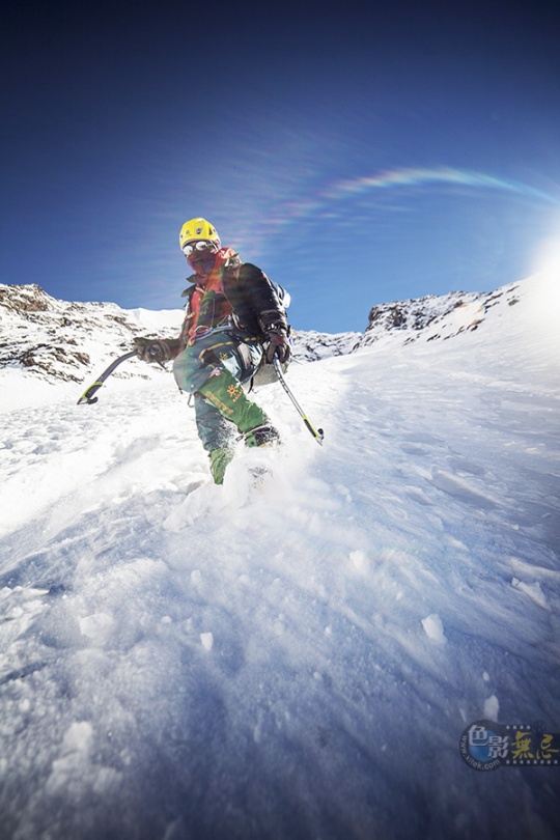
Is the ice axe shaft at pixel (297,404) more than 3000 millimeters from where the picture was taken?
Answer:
nope
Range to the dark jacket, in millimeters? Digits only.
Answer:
1871
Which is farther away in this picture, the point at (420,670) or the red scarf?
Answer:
red scarf
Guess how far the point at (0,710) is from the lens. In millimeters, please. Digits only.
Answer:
791
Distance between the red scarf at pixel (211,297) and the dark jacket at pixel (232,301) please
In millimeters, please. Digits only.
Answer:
166
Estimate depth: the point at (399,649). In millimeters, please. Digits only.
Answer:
902
